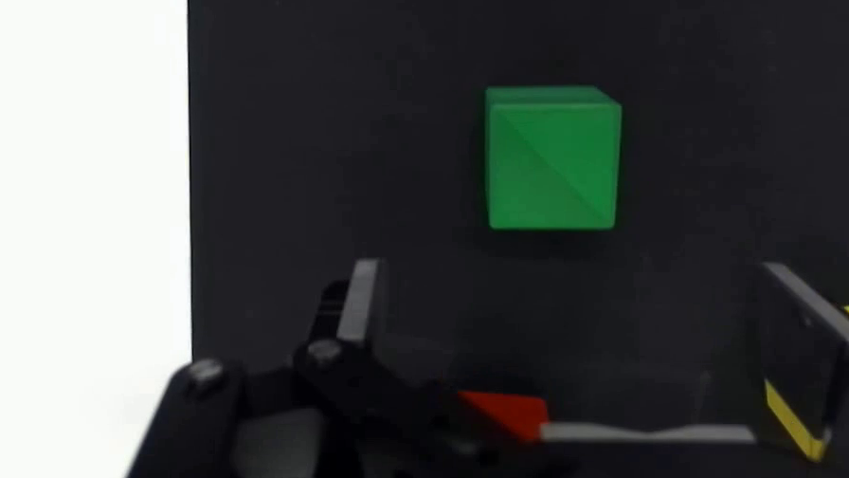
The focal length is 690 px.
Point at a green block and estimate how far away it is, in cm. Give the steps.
Location: (550, 124)
Opposite edges: (486, 157), (618, 157)
Size in pixels = 618 - 486 = 132 px
Actual size: about 4.9 cm
Distance from the camera = focal length * actual size / size in pixels = 690 * 4.9 / 132 = 25.6 cm
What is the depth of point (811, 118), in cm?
31.1
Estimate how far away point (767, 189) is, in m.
0.32
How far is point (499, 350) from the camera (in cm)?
35.3
